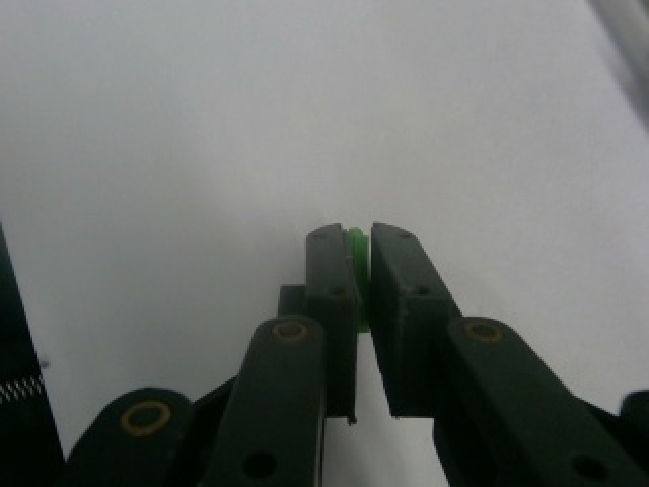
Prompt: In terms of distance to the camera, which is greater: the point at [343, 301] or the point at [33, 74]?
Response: the point at [33, 74]

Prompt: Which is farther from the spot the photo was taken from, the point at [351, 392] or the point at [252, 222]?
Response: the point at [252, 222]

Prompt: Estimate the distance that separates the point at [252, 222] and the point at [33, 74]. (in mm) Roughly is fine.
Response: 91 mm

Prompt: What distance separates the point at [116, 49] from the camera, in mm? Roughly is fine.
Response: 147 mm

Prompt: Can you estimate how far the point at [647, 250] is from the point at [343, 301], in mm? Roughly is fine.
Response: 114 mm

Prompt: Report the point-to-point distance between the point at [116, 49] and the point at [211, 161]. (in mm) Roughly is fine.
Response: 53 mm

